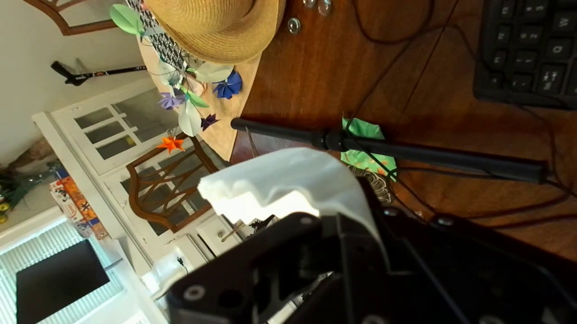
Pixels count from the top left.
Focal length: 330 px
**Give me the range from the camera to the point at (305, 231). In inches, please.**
4.5 in

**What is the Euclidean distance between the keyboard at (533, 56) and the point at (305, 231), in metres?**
0.256 m

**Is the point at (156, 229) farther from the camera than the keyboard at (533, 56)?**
yes

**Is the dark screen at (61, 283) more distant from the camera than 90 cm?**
yes

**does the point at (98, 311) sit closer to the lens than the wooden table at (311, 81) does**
no

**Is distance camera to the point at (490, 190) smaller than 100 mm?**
no

